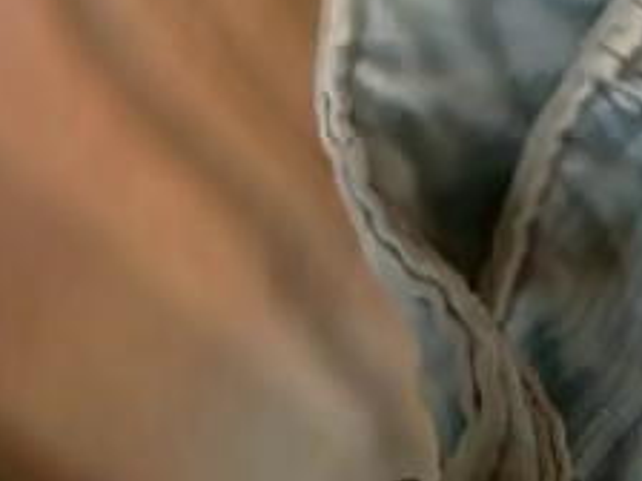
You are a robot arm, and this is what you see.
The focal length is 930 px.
Find the real distance, not the image one, between the spot at (x=597, y=241) and the spot at (x=614, y=284). I need it in metres. Tell me briefly. Answer: Measured in 3D, the distance from the spot at (x=597, y=241) to the spot at (x=614, y=284) is 0.010 meters.
whether the spot at (x=24, y=12) is farther from the viewer than the spot at (x=348, y=273) Answer: no
How far away does the spot at (x=614, y=284) sit from the point where this was shot in metres? Tell me briefly. Answer: Seen from the camera, the spot at (x=614, y=284) lies at a depth of 0.185 meters.
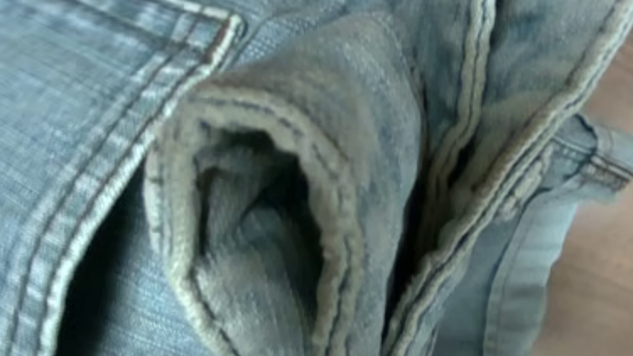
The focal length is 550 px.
Find the real distance, not the image one, between the spot at (x=598, y=302) and the spot at (x=591, y=339). I need it in metres. Tell me briefly. Answer: Measured in 3D, the distance from the spot at (x=598, y=302) to the spot at (x=591, y=339) is 0.026 meters.
How far away does the spot at (x=598, y=319) sit from the point where this was shot in metres? Tell me briefly. Answer: Seen from the camera, the spot at (x=598, y=319) lies at a depth of 0.311 meters.
